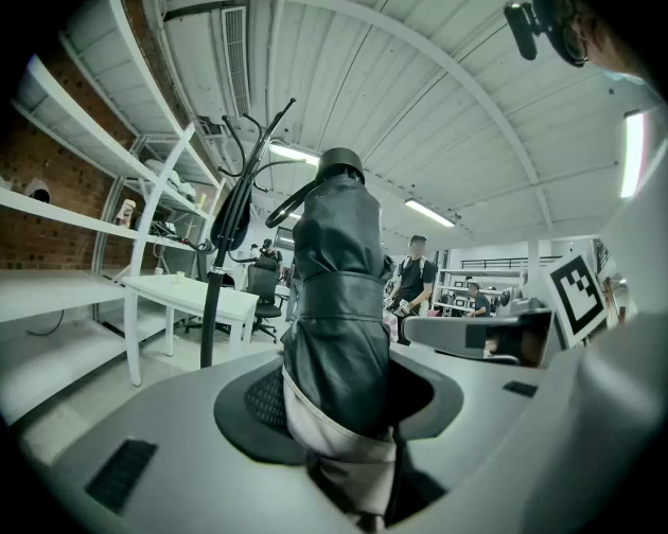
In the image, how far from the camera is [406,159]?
6.211 ft

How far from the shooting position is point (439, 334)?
118mm

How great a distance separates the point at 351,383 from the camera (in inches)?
2.60

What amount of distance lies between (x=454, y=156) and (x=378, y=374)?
255.5cm

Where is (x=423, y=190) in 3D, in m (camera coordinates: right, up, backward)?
(1.566, 1.348, -2.432)

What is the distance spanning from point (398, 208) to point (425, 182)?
102.0cm

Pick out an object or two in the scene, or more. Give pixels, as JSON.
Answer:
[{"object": "ribbed white ceiling", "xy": [418, 93]}]

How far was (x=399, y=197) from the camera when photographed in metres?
2.845

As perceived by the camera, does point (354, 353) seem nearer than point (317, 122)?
Yes

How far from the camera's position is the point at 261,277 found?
2328mm

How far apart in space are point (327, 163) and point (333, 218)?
6.6cm

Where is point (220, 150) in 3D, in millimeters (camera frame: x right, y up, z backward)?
(-1766, 1798, -1843)

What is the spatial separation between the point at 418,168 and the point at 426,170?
0.421ft

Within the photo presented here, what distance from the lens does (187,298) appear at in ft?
2.261

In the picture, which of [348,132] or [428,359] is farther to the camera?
[348,132]

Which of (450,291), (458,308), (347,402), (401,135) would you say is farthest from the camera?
(450,291)

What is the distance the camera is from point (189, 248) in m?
1.426

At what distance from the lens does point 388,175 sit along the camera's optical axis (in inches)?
92.53
